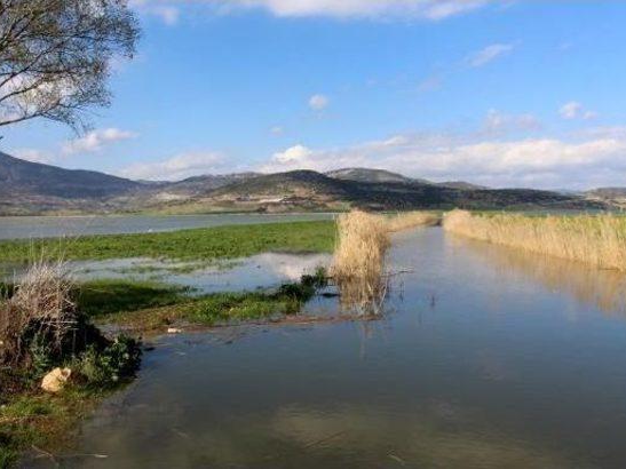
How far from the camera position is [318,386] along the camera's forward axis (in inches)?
457

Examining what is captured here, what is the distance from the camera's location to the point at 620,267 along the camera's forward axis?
90.6ft

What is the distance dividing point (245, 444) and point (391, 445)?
2.04m

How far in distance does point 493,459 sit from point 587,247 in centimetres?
2472

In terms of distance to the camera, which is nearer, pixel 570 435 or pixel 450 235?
pixel 570 435

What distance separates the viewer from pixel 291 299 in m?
20.9

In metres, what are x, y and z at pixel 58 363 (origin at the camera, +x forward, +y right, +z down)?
(11.96, -4.71, 2.39)

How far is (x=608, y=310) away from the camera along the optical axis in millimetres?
19024

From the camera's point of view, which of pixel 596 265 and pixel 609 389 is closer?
pixel 609 389

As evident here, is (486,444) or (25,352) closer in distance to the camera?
(486,444)

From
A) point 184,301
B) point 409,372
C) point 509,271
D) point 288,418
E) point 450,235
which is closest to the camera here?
point 288,418

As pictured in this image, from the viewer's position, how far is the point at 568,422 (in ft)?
31.7

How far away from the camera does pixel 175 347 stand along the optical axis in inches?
584

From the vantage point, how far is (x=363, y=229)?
29765 mm

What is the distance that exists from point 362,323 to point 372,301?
278 cm

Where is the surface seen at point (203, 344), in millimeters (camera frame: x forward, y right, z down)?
(15095, -2579, 2593)

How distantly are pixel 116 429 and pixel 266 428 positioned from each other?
2.23 meters

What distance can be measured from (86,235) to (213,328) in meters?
60.6

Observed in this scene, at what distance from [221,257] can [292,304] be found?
66.6 ft

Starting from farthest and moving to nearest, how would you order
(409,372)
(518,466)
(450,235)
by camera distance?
(450,235), (409,372), (518,466)

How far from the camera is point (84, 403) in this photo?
422 inches

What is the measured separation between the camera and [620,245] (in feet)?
92.5

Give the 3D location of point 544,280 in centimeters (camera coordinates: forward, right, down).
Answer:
(2571, 932, 187)
